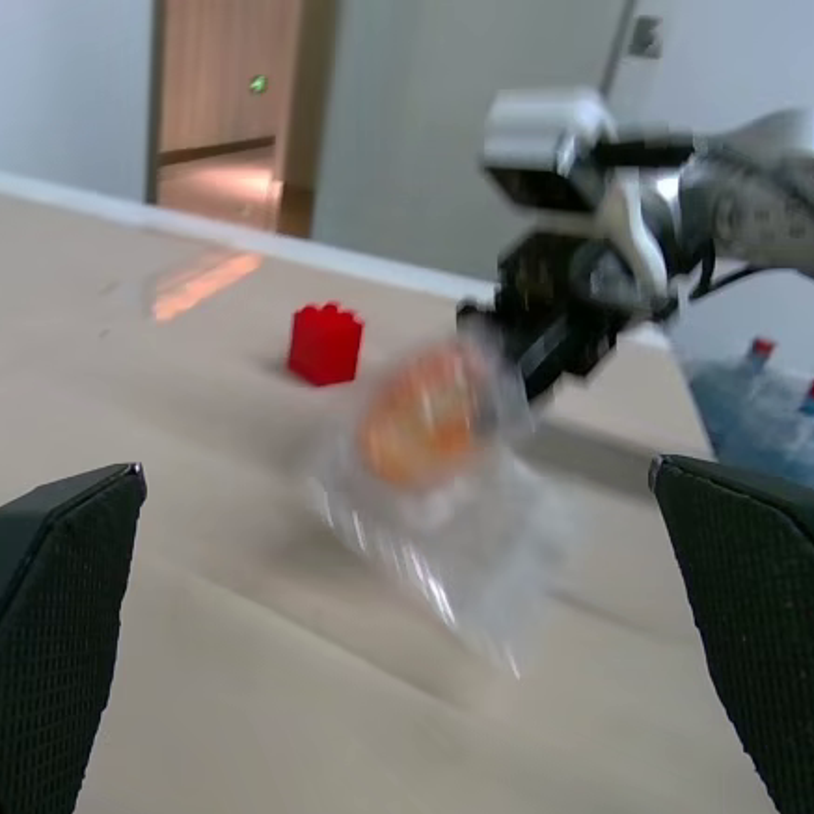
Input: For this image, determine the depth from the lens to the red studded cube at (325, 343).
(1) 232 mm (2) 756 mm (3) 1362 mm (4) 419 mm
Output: (4)
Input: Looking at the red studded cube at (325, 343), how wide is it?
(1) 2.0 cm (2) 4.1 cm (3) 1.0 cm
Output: (2)
